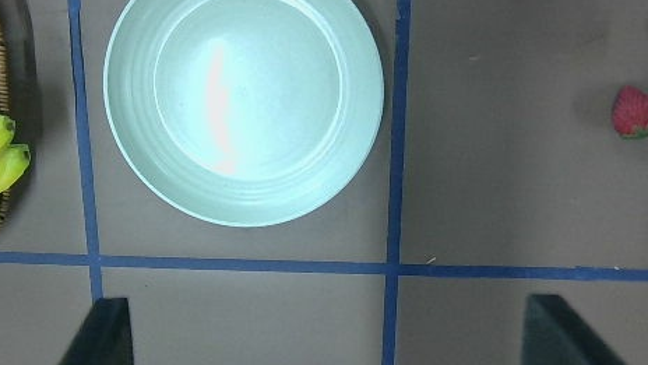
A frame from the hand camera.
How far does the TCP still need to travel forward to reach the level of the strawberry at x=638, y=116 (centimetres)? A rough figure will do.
Approximately 29 centimetres
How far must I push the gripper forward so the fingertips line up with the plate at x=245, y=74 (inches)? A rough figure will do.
Approximately 13 inches
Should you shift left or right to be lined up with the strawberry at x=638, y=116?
Right
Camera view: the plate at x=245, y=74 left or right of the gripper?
Left
